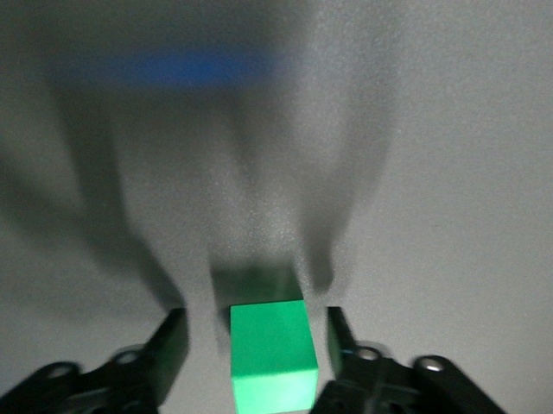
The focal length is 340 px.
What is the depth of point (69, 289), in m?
0.13
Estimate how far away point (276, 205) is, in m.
0.12
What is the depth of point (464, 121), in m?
0.11
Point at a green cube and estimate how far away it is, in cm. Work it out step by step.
Position in the image: (273, 360)
Edge pixels: (232, 361), (314, 354)
Apparent size = √((314 − 232)² + (361 − 354)²) = 82 px
Physical size ≈ 3.3 cm
Distance from the camera = focal length × physical size ÷ apparent size = 340 × 3.3 ÷ 82 = 13.7 cm
